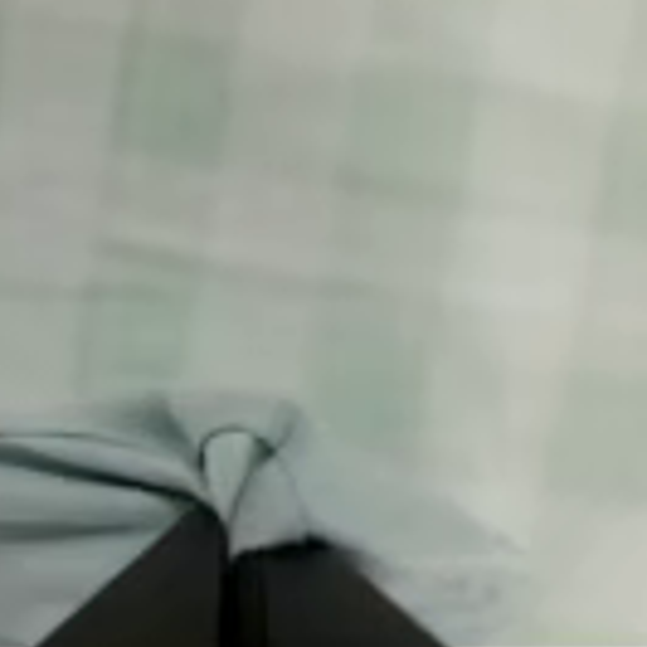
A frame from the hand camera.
How far away does the surface at column 274, row 162 sit from the point where this was shot (mm)?
Answer:
364
Say the depth of the surface at column 440, row 279. Measure in mm.
Answer:
364
How far away does the surface at column 566, row 338 sit from the point where this was shot (mm)?
Answer:
363
Please tell me the depth of the surface at column 304, row 7 as seen from the camera. Measure in mm.
Answer:
357
Camera distance of the surface at column 342, row 7 (mm)?
Answer:
356
